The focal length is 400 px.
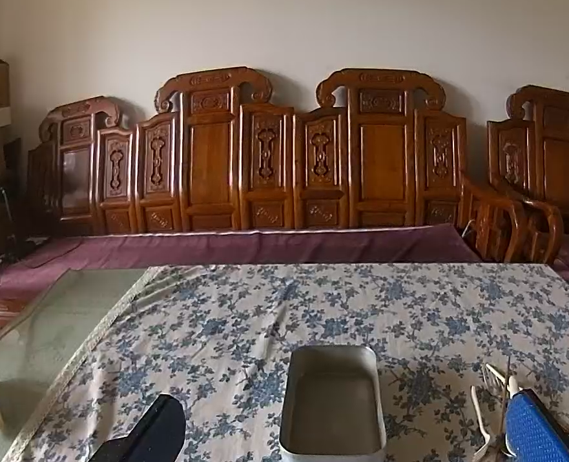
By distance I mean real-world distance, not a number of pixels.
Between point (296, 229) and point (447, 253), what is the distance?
59.5 centimetres

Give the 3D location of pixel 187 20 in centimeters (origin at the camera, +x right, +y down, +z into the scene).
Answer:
(-45.3, -93.3, 155.2)

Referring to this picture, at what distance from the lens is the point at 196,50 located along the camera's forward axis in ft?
5.208

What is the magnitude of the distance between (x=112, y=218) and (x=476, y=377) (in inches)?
64.40

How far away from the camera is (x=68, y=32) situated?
1.610m

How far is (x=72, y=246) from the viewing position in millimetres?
1595

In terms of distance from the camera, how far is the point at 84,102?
167.3 cm

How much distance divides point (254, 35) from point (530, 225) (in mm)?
1302

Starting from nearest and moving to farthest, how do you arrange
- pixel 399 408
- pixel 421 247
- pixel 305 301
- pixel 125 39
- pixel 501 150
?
pixel 399 408 < pixel 305 301 < pixel 421 247 < pixel 501 150 < pixel 125 39

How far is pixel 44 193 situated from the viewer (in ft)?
5.782

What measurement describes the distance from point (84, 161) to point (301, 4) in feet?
3.914

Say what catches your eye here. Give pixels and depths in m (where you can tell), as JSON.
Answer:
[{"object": "empty grey metal tin", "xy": [334, 413], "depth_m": 0.492}, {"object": "bare glass strip", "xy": [43, 336]}]

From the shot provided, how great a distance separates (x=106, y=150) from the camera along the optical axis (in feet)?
5.575

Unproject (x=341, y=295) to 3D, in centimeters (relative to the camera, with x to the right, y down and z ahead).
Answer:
(11.9, 13.3, 81.3)

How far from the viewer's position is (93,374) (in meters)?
0.598

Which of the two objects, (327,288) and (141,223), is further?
(141,223)

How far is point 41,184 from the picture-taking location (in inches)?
69.28

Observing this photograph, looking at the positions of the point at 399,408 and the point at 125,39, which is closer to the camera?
the point at 399,408
